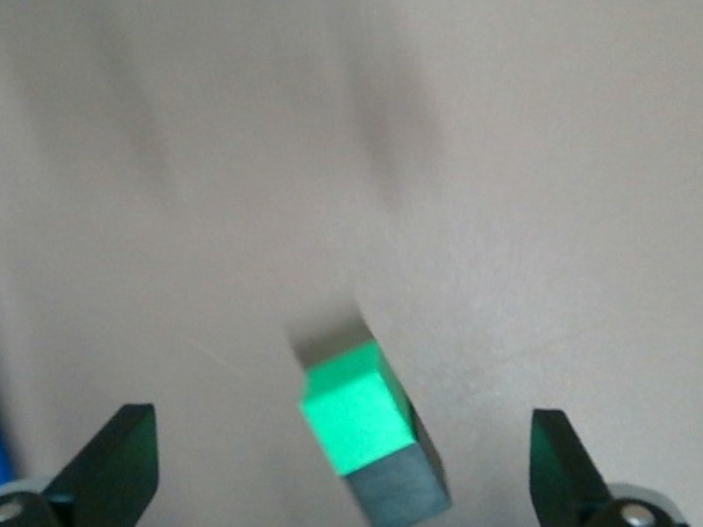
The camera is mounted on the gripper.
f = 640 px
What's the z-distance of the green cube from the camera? Approximately 25.7cm
